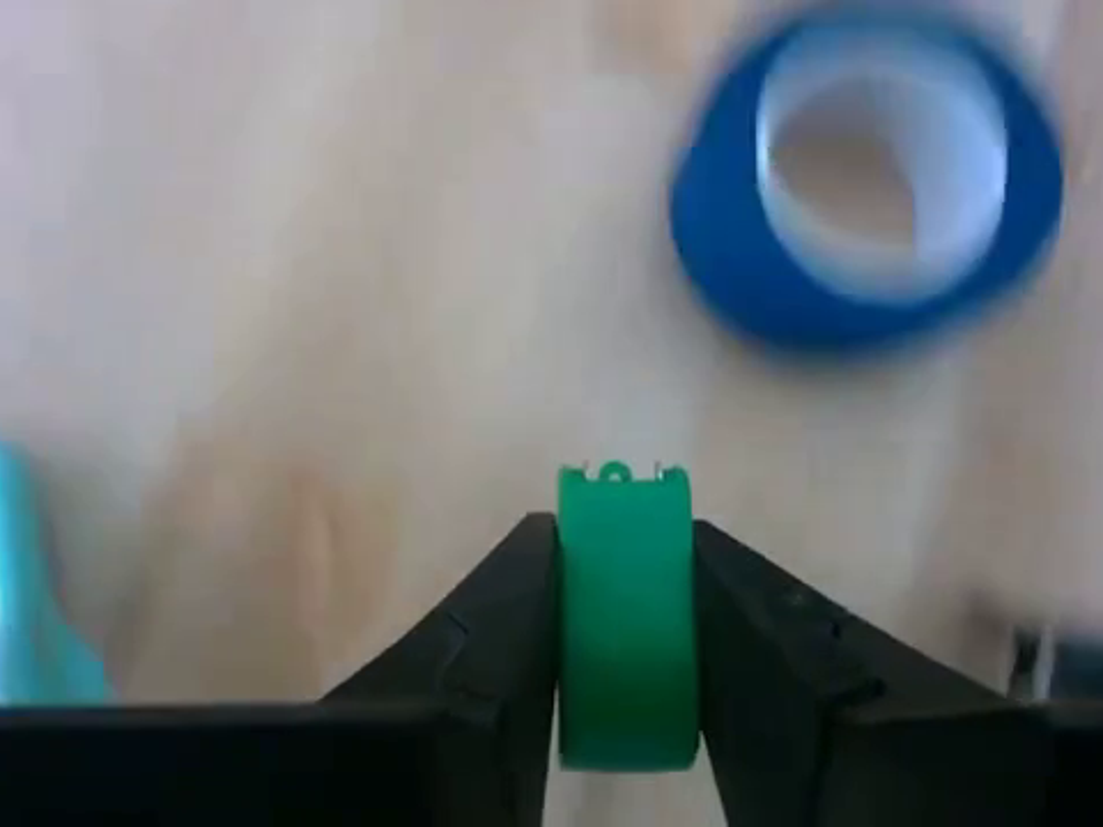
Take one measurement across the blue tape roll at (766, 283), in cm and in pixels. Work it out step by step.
Real span ≈ 6.3 cm
Edge pixels: (676, 179), (1062, 179)
Span in pixels = 1062 - 676 = 386 px
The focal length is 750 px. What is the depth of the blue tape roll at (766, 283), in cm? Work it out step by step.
Depth = focal length · real span / span in pixels = 750 · 6.3 / 386 = 12.2 cm
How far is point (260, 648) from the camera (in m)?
0.131
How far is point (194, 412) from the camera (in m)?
0.135
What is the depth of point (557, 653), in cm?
8.9
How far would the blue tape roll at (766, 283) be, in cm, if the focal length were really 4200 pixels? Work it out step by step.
Depth = focal length · real span / span in pixels = 4200 · 6.3 / 386 = 68.5 cm
